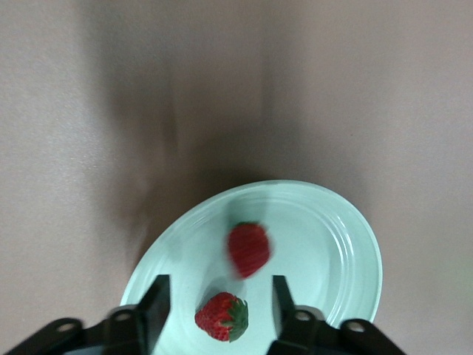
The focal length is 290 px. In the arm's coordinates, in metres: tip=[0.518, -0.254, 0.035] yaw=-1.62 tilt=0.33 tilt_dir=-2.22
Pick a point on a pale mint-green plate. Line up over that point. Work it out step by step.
Pale mint-green plate: pixel (326, 251)
Spot straight below the gripper: (208, 254)
Offset right in the image ≈ 0.094 m
Offset up in the image ≈ -0.013 m
Image right, in the arm's axes = (cos(yaw), sin(yaw)) = (cos(-1.62), sin(-1.62)) = (-0.049, -0.999)
Image up, in the arm's axes = (-sin(yaw), cos(yaw)) = (0.999, -0.049)
Move = offset right × image right + offset up × image up = 0.094 × (-0.049, -0.999) + (-0.013) × (0.999, -0.049) = (-0.018, -0.093) m
New position = tip + move = (0.518, -0.254) + (-0.018, -0.093) = (0.500, -0.347) m
Length of the move = √((-0.018)² + (-0.093)²) = 0.095 m
Lined up before the move (within 0.02 m)? 0.095 ≥ 0.02, so no
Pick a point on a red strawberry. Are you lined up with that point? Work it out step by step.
Red strawberry: pixel (222, 317)
Spot straight below the gripper: (208, 254)
Offset right in the image ≈ 0.004 m
Offset up in the image ≈ -0.035 m
Image right, in the arm's axes = (cos(yaw), sin(yaw)) = (cos(-1.62), sin(-1.62)) = (-0.049, -0.999)
Image up, in the arm's axes = (-sin(yaw), cos(yaw)) = (0.999, -0.049)
Move = offset right × image right + offset up × image up = 0.004 × (-0.049, -0.999) + (-0.035) × (0.999, -0.049) = (-0.035, -0.002) m
New position = tip + move = (0.518, -0.254) + (-0.035, -0.002) = (0.483, -0.256) m
Length of the move = √((-0.035)² + (-0.002)²) = 0.035 m
Lined up (within 0.02 m)? 0.035 ≥ 0.02, so no
